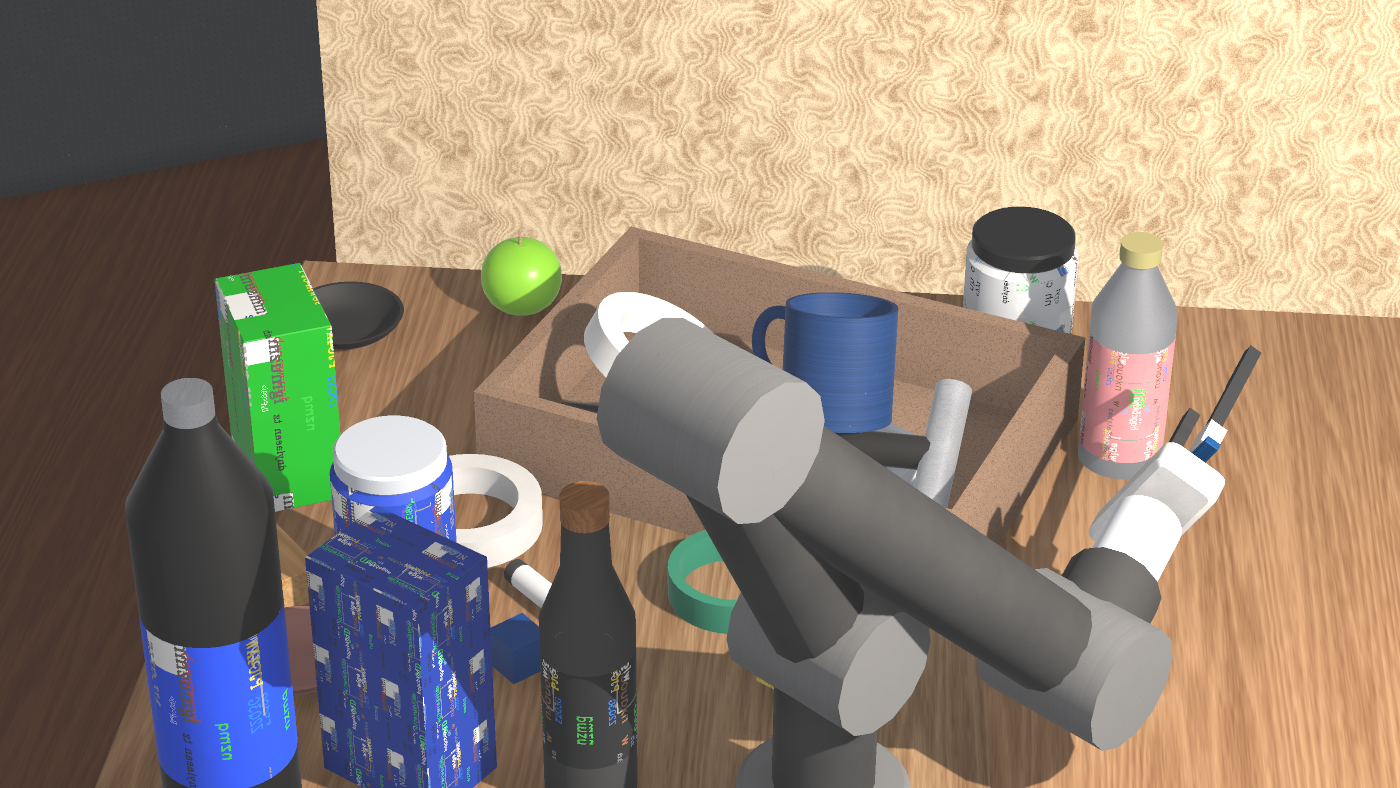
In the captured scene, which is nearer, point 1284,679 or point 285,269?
point 1284,679

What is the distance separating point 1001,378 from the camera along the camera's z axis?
2.195m

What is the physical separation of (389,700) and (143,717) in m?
0.216

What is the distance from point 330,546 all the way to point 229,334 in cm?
33.7

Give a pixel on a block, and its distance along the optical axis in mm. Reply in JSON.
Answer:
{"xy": [516, 648], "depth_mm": 1926}

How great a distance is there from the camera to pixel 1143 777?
6.120 ft

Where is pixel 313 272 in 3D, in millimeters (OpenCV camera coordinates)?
(-319, -100, 2377)

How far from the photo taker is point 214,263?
13.632 feet

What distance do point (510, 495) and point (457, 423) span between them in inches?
4.57

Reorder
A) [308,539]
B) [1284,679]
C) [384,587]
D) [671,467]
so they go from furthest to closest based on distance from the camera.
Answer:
[308,539] → [1284,679] → [384,587] → [671,467]

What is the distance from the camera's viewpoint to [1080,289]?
2526 mm

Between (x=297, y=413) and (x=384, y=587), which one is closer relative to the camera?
(x=384, y=587)

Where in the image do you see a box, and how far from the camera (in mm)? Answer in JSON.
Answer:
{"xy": [402, 656], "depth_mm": 1760}

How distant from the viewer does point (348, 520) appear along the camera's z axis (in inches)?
75.89

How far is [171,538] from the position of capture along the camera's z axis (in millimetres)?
1684

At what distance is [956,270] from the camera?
8.291 feet

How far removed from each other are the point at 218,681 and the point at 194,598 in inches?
2.55

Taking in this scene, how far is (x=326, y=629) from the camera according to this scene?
179.5 centimetres

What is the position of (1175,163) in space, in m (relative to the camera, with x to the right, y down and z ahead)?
(0.405, -0.196, 2.448)
